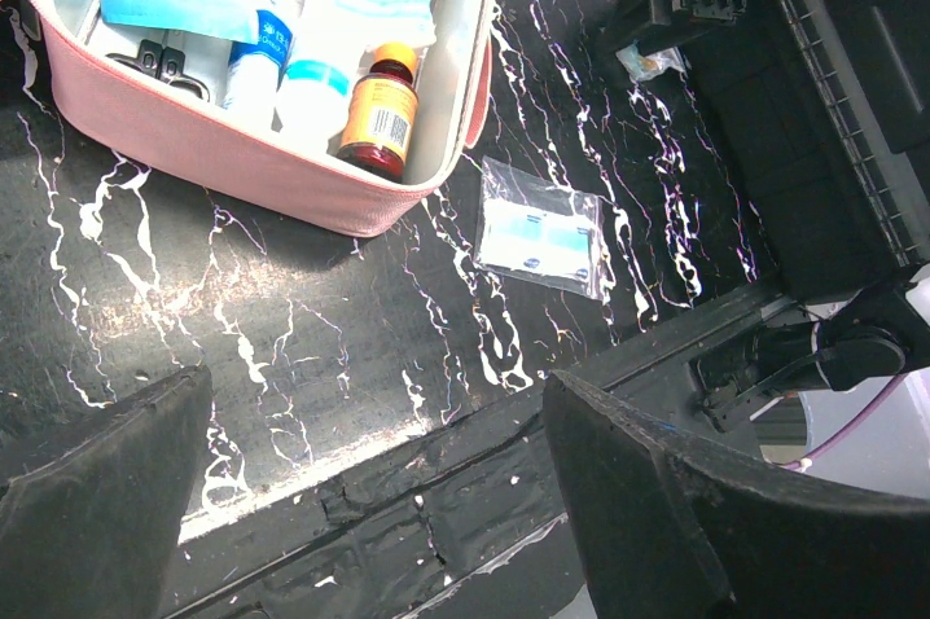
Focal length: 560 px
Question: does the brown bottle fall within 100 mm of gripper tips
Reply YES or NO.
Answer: NO.

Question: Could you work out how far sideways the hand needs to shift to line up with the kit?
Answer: 119 mm to the left.

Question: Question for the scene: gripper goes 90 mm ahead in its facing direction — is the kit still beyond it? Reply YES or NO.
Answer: YES.

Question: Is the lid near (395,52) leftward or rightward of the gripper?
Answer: Right.

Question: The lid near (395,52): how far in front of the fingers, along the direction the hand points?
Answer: Roughly 290 mm.

